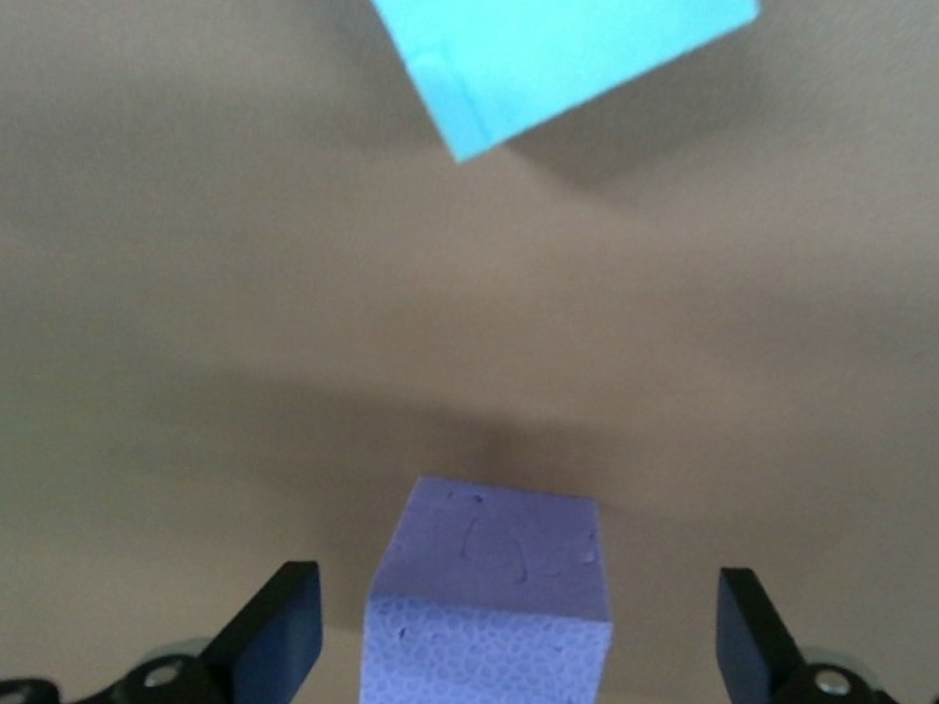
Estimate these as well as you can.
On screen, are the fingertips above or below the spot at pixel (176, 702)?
Above.
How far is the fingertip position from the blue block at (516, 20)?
Approximately 12.8 centimeters.
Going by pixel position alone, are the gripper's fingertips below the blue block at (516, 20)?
Yes.
